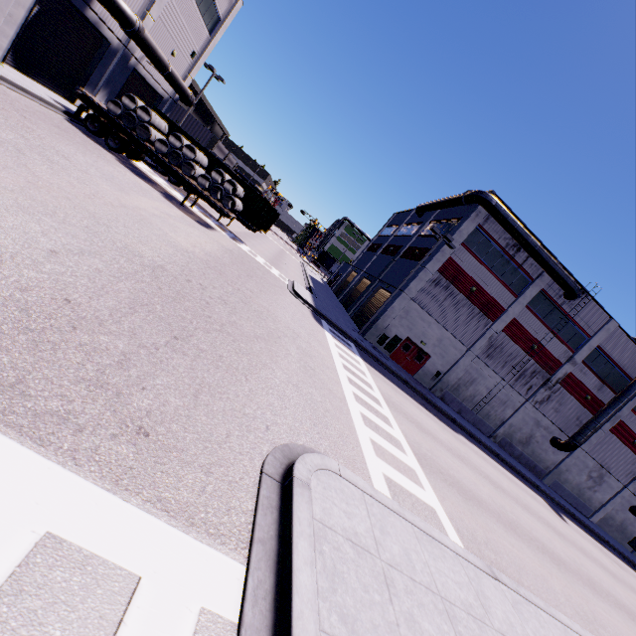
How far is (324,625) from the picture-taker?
311 cm

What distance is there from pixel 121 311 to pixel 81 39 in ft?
73.3

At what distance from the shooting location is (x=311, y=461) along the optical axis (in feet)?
17.4

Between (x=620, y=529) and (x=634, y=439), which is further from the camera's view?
(x=620, y=529)

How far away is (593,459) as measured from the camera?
31.4 m

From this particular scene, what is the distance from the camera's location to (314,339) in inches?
566

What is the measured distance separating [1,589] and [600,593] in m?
19.2

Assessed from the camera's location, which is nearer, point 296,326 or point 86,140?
point 296,326

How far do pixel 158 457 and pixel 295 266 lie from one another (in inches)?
1524

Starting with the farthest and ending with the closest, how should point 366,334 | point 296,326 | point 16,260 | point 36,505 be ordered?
1. point 366,334
2. point 296,326
3. point 16,260
4. point 36,505

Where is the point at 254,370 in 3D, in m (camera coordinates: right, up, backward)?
(-1.47, -1.22, -7.43)

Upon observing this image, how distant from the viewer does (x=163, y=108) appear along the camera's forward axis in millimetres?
28125

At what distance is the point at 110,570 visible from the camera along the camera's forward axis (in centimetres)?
254

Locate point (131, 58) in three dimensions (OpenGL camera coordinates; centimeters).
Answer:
(-1241, 1731, -2119)

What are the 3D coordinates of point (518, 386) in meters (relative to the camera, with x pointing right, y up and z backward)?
(18.17, -6.18, -28.86)

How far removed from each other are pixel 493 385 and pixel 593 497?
18.2 m

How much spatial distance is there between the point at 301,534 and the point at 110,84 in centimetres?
2859

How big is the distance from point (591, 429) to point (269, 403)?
34514mm

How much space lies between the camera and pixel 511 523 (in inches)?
471

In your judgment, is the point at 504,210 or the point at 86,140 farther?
the point at 504,210

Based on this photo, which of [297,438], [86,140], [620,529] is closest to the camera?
[297,438]

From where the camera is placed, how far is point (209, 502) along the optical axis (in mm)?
3680

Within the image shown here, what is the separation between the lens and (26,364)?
351 centimetres
